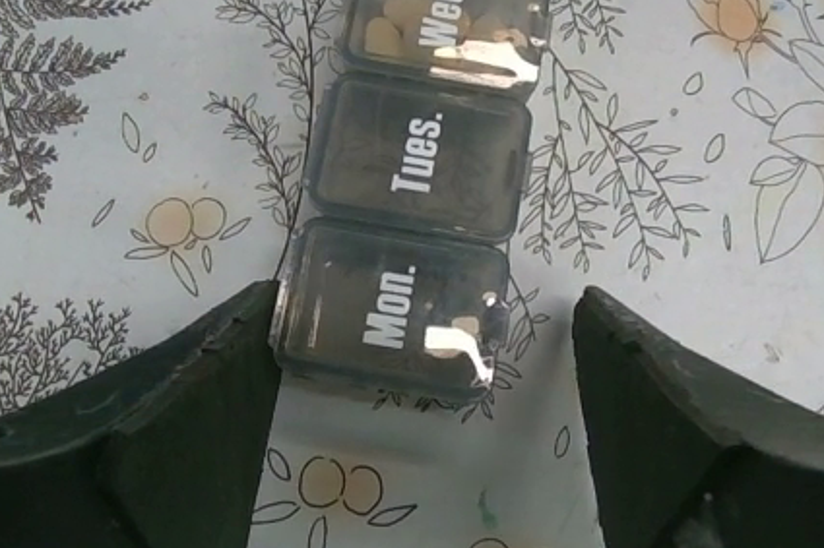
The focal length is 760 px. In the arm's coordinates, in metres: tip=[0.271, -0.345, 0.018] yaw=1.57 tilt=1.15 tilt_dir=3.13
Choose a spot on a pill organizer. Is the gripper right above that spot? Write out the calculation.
Pill organizer: at (382, 308)
Spot straight below the gripper: (425, 306)
Error right in the image ≈ -0.007 m
Error up in the image ≈ -0.003 m
Image right, in the arm's axes = (cos(yaw), sin(yaw)) = (cos(1.57), sin(1.57)) = (0.001, 1.000)
Image up, in the arm's axes = (-sin(yaw), cos(yaw)) = (-1.000, 0.001)
Move = error right * image right + error up * image up = -0.007 * (0.001, 1.000) + (-0.003) * (-1.000, 0.001) = (0.003, -0.007) m
New position = tip + move = (0.271, -0.345) + (0.003, -0.007) = (0.274, -0.352) m
Distance to move = sqrt(0.003^2 + (-0.007)^2) = 0.008 m
Lined up (within 0.02 m)? 0.008 < 0.02, so yes
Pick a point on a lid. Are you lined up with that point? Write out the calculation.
Lid: at (408, 153)
Spot straight below the gripper: (425, 306)
Error right in the image ≈ -0.004 m
Error up in the image ≈ 0.025 m
Image right, in the arm's axes = (cos(yaw), sin(yaw)) = (cos(1.57), sin(1.57)) = (0.001, 1.000)
Image up, in the arm's axes = (-sin(yaw), cos(yaw)) = (-1.000, 0.001)
Move = error right * image right + error up * image up = -0.004 * (0.001, 1.000) + 0.025 * (-1.000, 0.001) = (-0.025, -0.004) m
New position = tip + move = (0.271, -0.345) + (-0.025, -0.004) = (0.246, -0.349) m
Distance to move = sqrt((-0.025)^2 + (-0.004)^2) = 0.025 m
Lined up (within 0.02 m)? 0.025 >= 0.02, so no
